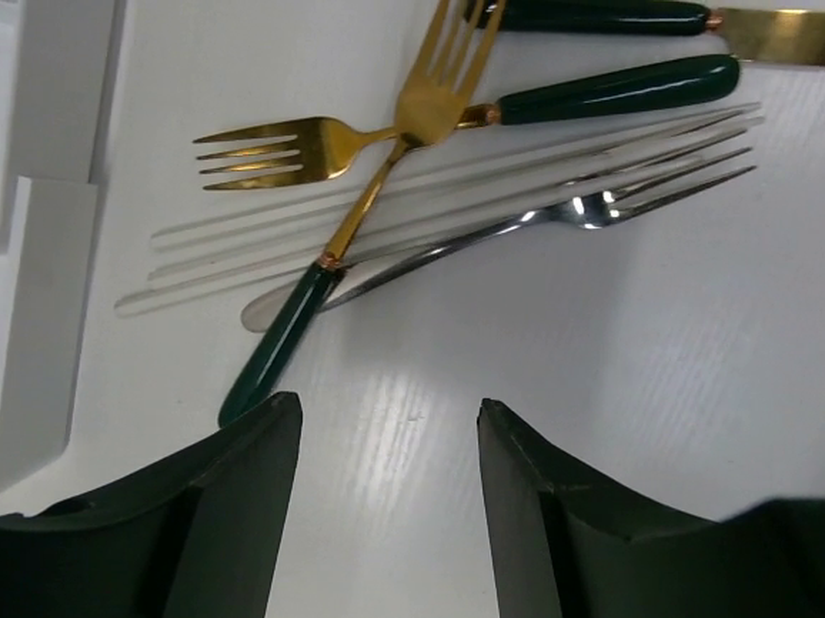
Query: Using only one horizontal arrow key, which one, right or left, walks a crosshair from the gold knife at x=784, y=36 onto the plain silver fork at x=605, y=207?
Result: Left.
Query: After a left-right flip of the picture, where would the plain silver fork at x=605, y=207 sit relative to the dark teal handle at x=260, y=374: right or left?
Result: Left.
Query: To set a cup at the far right of the pair in the image, next to which object should it go, the dark teal handle at x=260, y=374 or the gold knife at x=784, y=36?
Result: The gold knife.
